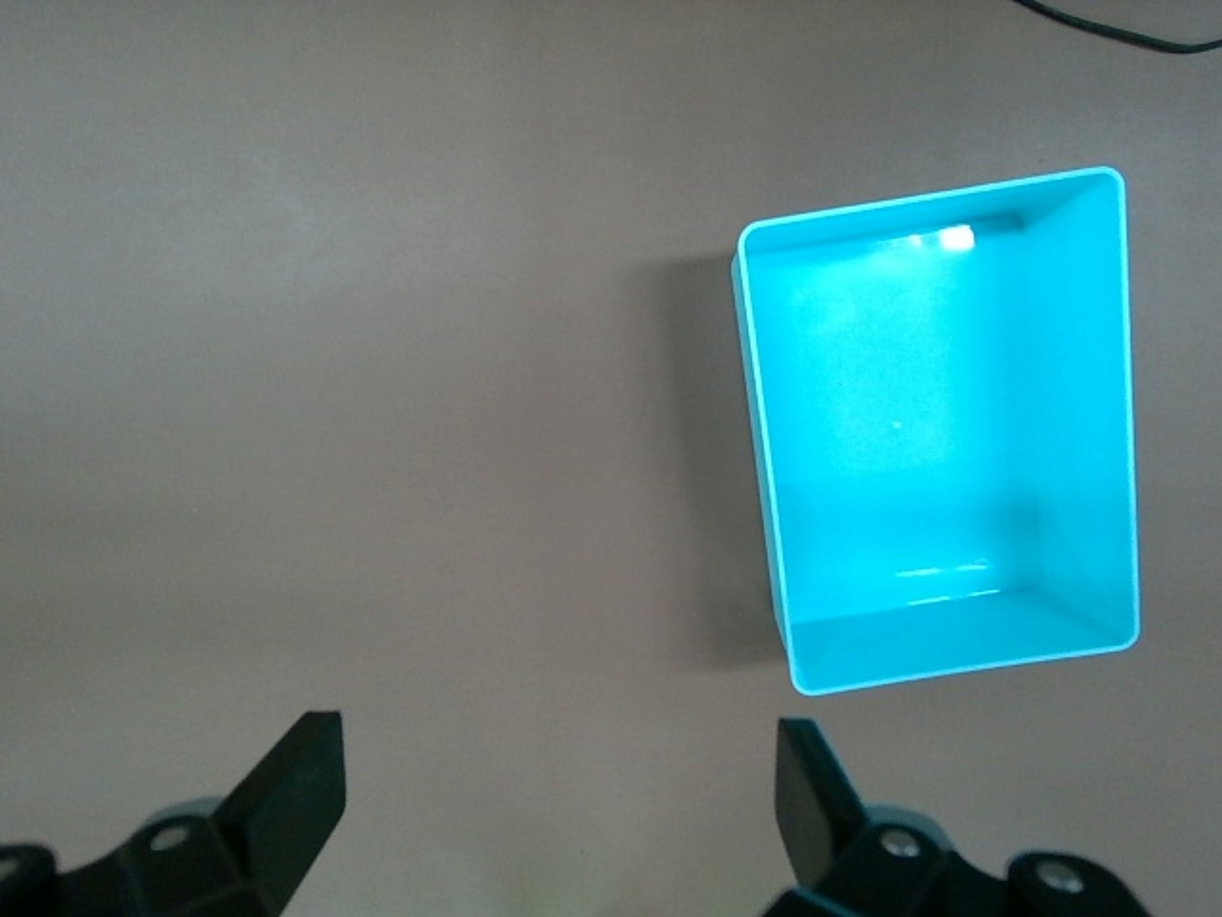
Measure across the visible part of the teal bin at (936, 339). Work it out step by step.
Actual span ≈ 24.7 cm
Opposite edges: (757, 455), (1130, 409)
Span in pixels = sqrt((1130 - 757)^2 + (455 - 409)^2) = 376 px
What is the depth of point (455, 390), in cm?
57.9
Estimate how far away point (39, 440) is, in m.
0.587
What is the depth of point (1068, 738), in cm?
62.5
